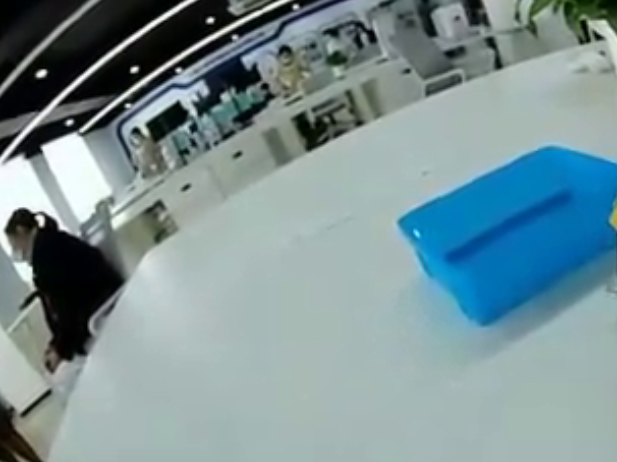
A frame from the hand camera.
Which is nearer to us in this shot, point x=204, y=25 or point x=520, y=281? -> point x=520, y=281
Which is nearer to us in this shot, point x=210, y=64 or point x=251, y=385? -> point x=251, y=385
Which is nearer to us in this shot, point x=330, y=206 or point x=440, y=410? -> point x=440, y=410
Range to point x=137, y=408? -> 45.2 cm
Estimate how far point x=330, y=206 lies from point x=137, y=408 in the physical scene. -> 39.2 cm
